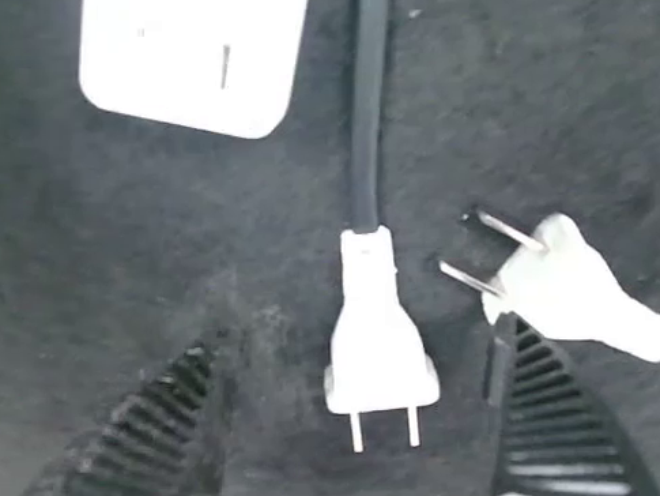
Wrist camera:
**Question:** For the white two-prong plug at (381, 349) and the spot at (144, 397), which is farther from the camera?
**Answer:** the white two-prong plug at (381, 349)

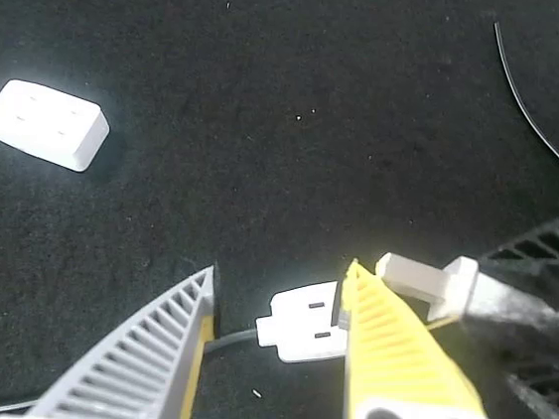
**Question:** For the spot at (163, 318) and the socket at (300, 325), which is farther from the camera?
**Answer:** the socket at (300, 325)

